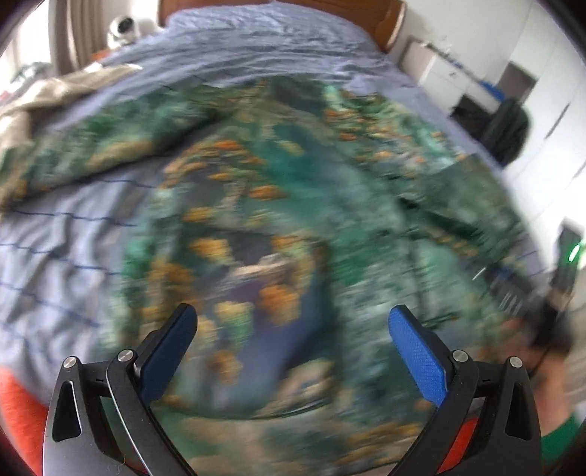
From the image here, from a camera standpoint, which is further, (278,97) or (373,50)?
(373,50)

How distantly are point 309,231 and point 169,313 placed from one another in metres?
0.13

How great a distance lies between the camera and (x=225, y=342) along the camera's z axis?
5.44 inches

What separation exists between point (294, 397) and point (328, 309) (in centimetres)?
7.2

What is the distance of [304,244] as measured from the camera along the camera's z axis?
192mm

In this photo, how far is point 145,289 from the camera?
13.9 centimetres

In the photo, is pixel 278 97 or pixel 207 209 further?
pixel 278 97

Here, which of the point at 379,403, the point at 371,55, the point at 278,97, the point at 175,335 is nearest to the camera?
the point at 175,335

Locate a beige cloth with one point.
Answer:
(39,97)

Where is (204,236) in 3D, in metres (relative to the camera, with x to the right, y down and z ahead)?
(-0.070, -0.001, 0.172)

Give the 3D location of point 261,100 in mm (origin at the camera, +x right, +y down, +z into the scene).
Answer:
(-47, -203, 294)

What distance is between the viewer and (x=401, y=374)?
0.15 metres

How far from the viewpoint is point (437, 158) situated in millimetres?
357

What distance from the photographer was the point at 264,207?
20.3cm

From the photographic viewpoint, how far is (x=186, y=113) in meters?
0.23

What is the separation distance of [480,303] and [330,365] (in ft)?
0.65

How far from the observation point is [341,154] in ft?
0.92

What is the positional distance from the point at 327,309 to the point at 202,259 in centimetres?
10.2

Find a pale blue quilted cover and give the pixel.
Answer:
(61,232)
